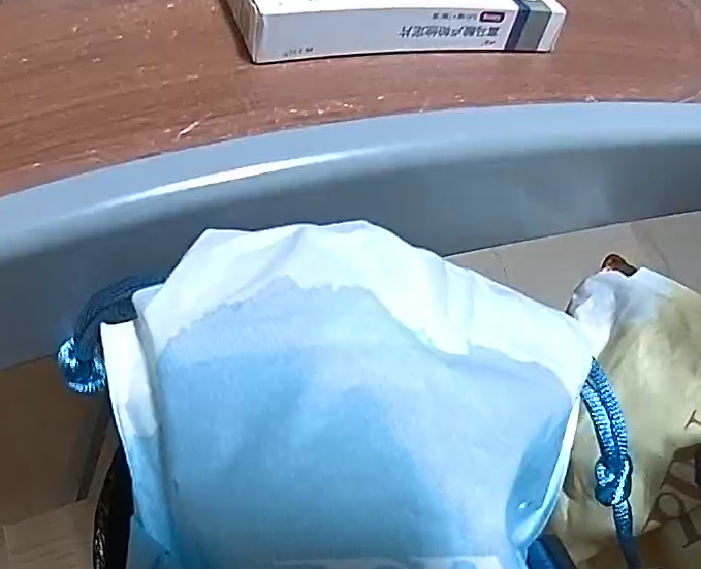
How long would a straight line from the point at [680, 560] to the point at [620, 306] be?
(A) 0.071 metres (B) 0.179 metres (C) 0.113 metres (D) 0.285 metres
A

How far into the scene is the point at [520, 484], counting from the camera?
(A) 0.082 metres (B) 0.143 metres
A

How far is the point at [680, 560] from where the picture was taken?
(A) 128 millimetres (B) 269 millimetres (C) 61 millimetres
A

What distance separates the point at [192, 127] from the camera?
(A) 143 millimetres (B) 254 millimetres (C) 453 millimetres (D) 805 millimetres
A

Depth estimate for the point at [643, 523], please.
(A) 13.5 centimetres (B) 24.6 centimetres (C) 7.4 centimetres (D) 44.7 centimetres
A

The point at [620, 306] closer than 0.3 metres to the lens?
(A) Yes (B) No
A

